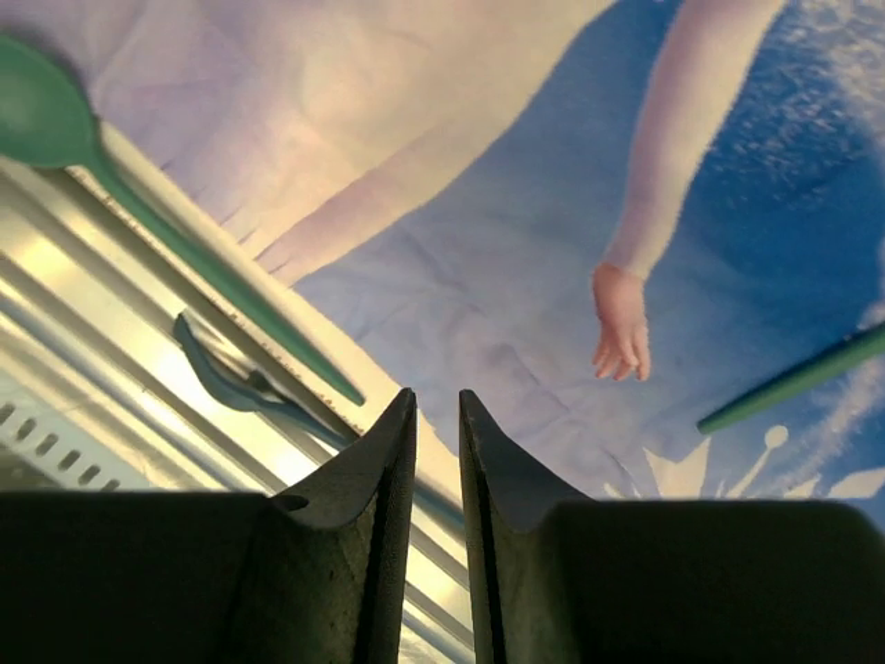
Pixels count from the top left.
Suppose you drive the end effector forward by 2 inches. Would you still come up short of the spoon seen at (47, 121)? Reply YES or NO. YES
Give the lateral move that would center the gripper on the spoon seen at (47, 121). Measure in inches. Positive means right. -5.1
